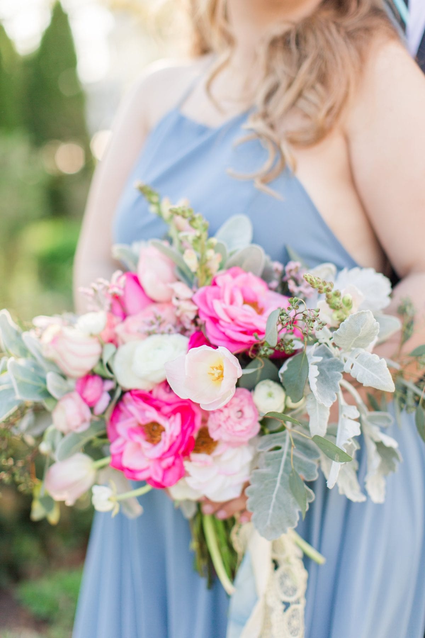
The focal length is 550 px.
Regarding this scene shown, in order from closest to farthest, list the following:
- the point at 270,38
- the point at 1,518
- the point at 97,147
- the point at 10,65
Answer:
the point at 270,38
the point at 1,518
the point at 10,65
the point at 97,147

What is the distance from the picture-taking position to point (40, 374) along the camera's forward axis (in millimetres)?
1175

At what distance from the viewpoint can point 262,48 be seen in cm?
147

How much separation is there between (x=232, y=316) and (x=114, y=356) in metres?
0.30

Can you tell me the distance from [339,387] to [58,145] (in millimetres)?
9571

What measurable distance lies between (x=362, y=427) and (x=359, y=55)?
0.88 meters

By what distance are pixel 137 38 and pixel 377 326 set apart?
42.3 ft

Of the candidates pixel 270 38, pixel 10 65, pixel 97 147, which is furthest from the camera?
pixel 97 147

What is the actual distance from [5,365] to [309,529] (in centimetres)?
81

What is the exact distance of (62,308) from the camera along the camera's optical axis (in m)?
3.84

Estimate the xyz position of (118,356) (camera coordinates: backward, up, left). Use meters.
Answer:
(-1.12, -0.08, 0.19)

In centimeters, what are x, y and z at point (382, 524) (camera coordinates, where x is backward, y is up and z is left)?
(-124, -47, -39)

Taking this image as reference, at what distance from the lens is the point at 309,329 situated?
888mm

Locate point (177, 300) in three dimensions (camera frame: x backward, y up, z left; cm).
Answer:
(-111, 4, 7)

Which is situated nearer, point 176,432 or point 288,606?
point 176,432

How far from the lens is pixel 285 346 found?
0.96 metres

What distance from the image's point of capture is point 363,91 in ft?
4.24

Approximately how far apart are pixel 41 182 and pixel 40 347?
6118mm

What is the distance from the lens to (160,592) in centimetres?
142

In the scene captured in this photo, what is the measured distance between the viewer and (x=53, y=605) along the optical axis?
288cm

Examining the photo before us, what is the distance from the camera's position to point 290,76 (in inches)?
55.6

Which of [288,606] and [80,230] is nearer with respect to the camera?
[288,606]

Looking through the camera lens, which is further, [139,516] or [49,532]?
[49,532]
